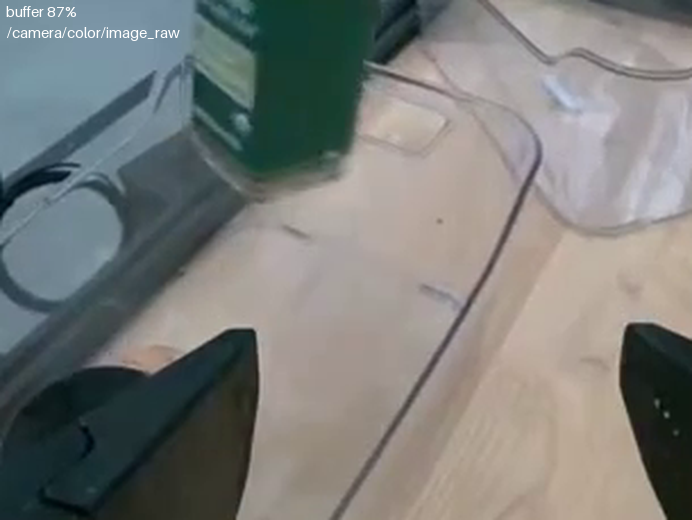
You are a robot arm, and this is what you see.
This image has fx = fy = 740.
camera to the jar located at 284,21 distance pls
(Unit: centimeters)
20.5 centimeters
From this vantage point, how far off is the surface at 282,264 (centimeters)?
37.0 centimeters
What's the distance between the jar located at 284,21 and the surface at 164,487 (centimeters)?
16.0 centimeters
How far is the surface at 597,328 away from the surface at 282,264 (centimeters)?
15.4 centimeters
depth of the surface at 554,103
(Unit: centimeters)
34.4 centimeters
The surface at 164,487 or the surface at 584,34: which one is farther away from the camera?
The surface at 584,34
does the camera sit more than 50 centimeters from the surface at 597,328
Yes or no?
No
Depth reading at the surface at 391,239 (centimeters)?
37.9 centimeters
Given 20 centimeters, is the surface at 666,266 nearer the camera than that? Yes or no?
No
